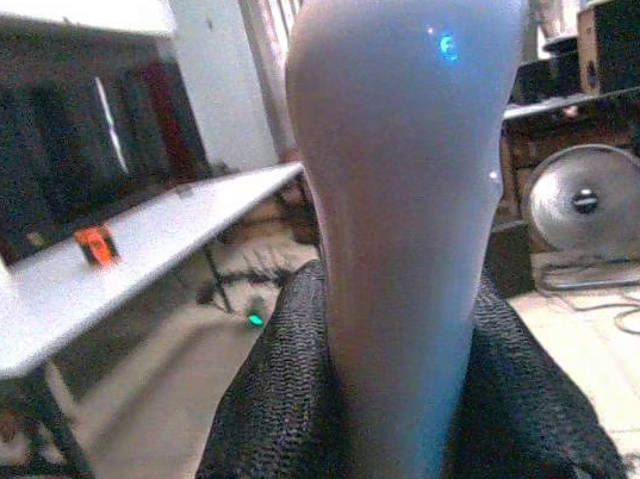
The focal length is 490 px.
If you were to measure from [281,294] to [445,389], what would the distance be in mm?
30

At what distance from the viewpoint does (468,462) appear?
66 millimetres

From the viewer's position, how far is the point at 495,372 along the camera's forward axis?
63mm

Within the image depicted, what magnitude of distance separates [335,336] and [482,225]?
0.023 metres

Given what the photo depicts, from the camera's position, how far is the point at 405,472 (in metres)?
0.066

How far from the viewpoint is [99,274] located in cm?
110.7

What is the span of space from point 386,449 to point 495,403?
0.016 m

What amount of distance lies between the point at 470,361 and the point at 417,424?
1.2cm

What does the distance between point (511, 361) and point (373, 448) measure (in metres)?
0.022

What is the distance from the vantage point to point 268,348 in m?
0.067

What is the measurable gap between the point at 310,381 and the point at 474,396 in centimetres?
2.3

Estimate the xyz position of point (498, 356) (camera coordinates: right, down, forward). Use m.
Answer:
(0.024, 0.016, 0.064)

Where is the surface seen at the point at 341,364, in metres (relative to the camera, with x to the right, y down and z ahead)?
(0.003, 0.016, 0.063)

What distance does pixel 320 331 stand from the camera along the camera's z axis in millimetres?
68

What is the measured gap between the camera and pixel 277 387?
0.061 metres

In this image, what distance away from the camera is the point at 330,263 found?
0.060 metres

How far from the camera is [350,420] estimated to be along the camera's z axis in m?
0.065

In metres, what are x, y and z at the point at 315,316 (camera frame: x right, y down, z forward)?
(-0.001, 0.011, 0.070)
